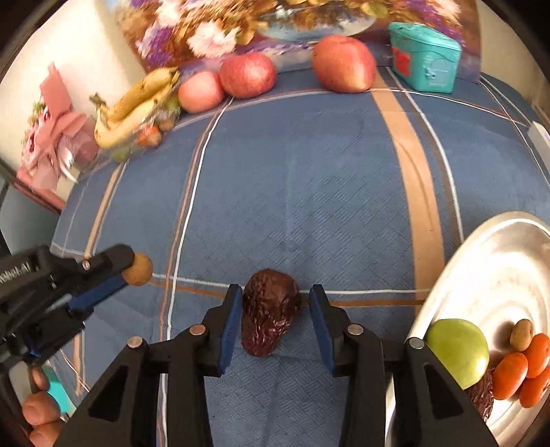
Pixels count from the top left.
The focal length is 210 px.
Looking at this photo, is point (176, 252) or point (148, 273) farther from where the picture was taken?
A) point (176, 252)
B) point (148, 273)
A)

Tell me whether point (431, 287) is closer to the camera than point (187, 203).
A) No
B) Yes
B)

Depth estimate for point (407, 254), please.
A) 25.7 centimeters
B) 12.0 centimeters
B)

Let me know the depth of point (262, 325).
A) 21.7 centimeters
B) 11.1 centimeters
B)

